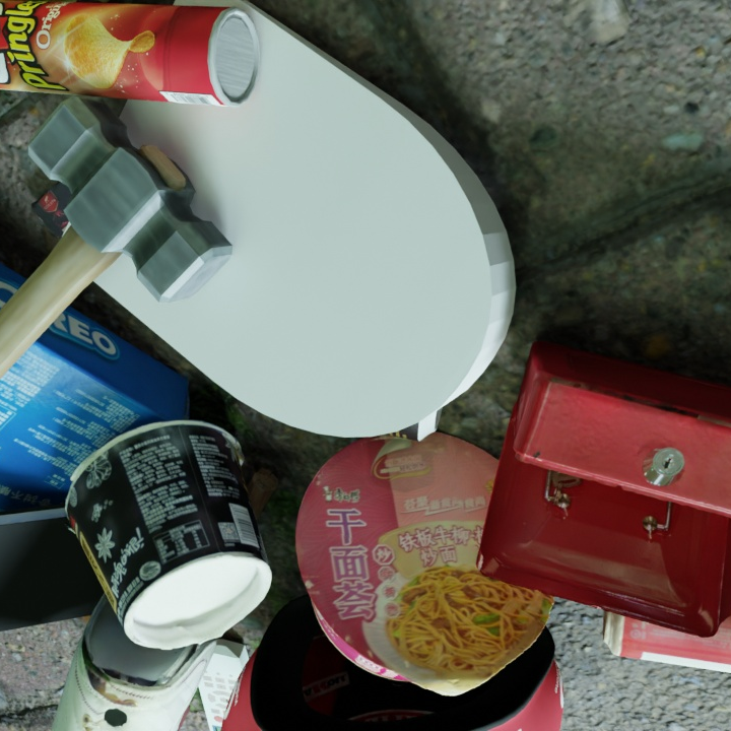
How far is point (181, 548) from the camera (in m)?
0.599
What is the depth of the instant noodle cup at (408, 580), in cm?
64.4
